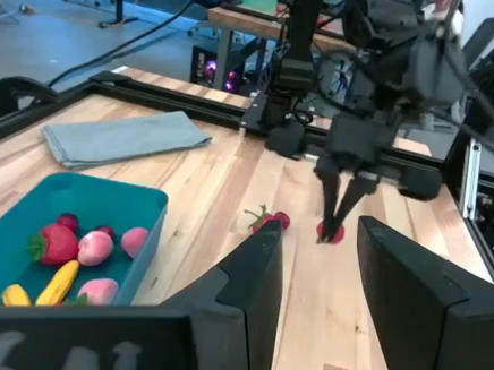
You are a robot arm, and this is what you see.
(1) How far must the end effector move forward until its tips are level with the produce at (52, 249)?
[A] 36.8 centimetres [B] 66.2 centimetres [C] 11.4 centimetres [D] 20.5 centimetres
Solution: D
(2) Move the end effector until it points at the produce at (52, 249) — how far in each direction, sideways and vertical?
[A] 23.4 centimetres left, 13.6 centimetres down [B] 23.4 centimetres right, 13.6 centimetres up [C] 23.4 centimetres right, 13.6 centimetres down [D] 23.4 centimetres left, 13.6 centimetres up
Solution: A
